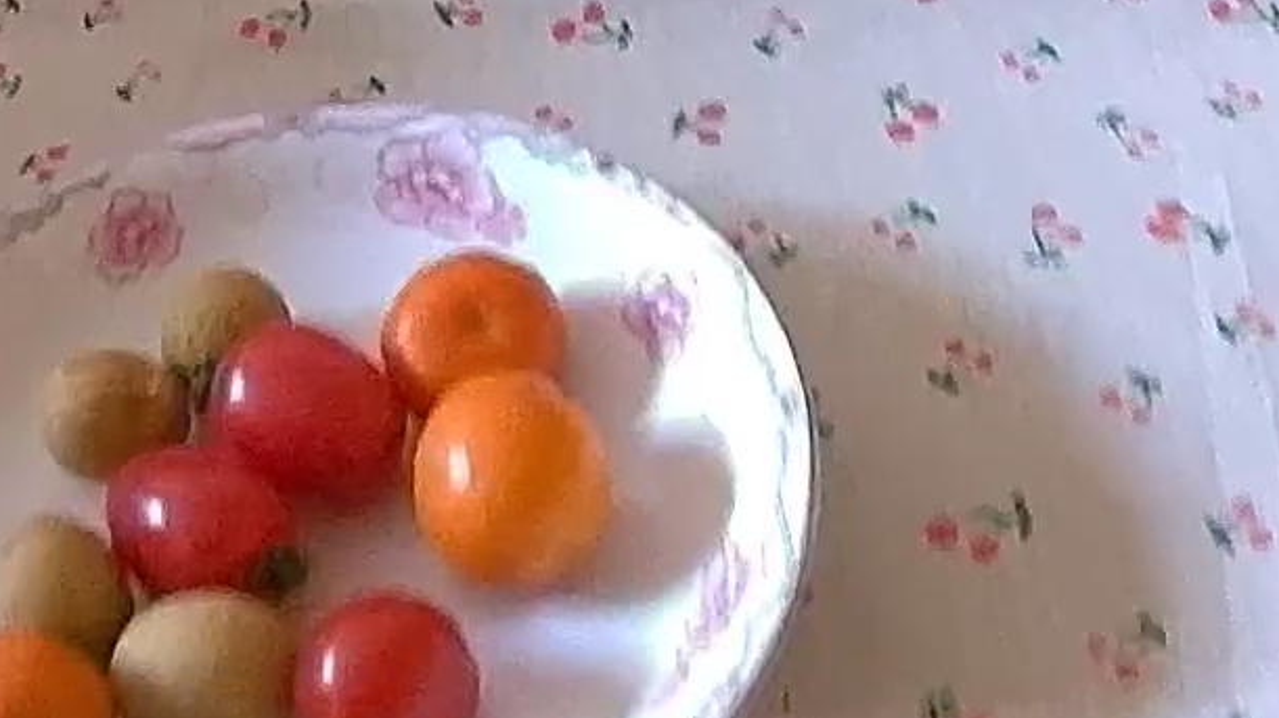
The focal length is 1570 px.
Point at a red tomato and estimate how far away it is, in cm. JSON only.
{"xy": [388, 672], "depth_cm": 23.1}
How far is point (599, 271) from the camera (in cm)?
28.8
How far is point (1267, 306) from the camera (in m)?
0.278
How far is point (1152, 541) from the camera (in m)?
0.253
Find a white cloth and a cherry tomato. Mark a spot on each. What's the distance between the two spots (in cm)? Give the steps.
White cloth: at (1261, 511), depth ≈ 25.1 cm
Cherry tomato: at (191, 522), depth ≈ 25.2 cm
Gap in the image plane ≈ 18.6 cm
Depth gap = 25.2 − 25.1 = 0.1 cm
Distance = √(gap in the image plane² + depth gap²) = √(18.6² + 0.1²) = 18.6 cm
